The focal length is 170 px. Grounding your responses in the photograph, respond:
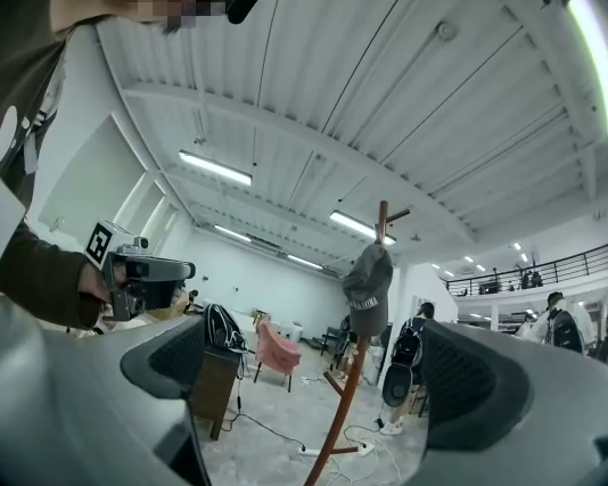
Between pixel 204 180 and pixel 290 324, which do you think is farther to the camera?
pixel 290 324

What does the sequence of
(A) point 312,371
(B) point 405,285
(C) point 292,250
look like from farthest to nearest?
(C) point 292,250 > (B) point 405,285 > (A) point 312,371

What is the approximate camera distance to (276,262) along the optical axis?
4.959m

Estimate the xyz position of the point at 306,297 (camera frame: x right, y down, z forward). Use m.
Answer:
(0.083, 1.615, 4.954)

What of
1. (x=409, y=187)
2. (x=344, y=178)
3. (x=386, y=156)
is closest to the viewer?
(x=386, y=156)

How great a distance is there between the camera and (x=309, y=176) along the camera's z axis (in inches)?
90.78

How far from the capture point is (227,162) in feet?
8.001

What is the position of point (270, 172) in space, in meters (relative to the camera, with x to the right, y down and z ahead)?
(-0.505, -1.058, 2.437)

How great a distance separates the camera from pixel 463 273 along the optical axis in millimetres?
4272

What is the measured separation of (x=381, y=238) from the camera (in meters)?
0.571

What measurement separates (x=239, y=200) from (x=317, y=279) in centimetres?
316.7

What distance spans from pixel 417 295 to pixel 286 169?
450.2 cm

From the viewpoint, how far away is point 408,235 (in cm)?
290.0

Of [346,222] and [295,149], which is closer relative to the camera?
[295,149]

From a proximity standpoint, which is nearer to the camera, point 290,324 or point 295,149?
point 295,149

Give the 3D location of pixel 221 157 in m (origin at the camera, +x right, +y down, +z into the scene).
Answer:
(-1.289, -1.325, 2.359)

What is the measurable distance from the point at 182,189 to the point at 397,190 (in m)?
4.600

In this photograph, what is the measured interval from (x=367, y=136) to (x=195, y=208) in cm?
460.5

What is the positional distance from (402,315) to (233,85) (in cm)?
440.1

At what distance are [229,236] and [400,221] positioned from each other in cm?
441.7

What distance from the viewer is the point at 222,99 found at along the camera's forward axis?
139.2cm

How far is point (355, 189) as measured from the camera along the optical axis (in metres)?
2.273

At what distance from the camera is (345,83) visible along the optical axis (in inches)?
42.41
